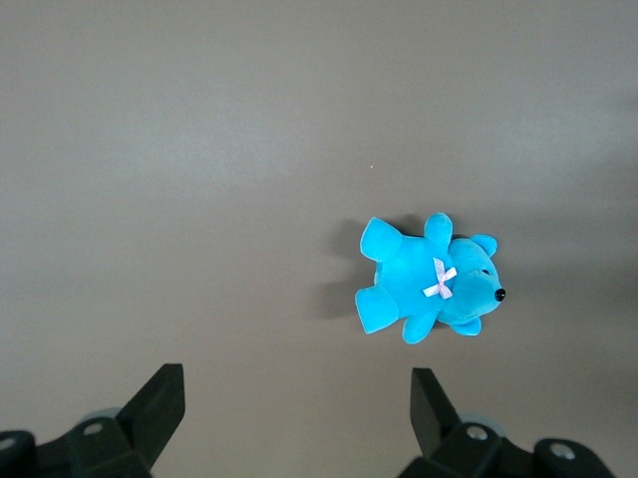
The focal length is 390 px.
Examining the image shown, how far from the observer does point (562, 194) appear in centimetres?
52.4

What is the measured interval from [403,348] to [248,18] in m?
0.51

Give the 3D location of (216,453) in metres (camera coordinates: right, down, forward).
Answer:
(-0.168, 0.336, 0.616)

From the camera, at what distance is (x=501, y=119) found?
0.51 meters

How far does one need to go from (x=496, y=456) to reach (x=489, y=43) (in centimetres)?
53.7

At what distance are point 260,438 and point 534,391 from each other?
1.393 feet

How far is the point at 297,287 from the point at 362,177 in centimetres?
18.1

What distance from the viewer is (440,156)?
52.1cm

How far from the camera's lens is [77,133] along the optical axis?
20.94 inches

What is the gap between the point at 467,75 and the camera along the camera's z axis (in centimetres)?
50.3

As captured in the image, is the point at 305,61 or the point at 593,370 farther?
the point at 593,370

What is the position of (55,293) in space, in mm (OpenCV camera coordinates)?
(-398, 73, 574)

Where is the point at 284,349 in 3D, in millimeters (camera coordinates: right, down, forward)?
(-56, 157, 579)

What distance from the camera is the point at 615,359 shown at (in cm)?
56.3

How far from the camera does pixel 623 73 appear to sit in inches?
19.55

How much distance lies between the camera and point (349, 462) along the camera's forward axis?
608 millimetres

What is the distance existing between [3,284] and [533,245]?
72.6 cm

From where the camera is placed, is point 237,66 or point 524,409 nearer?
point 237,66

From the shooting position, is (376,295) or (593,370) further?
(593,370)

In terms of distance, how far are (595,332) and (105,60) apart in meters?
0.78

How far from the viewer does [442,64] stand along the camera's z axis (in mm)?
501
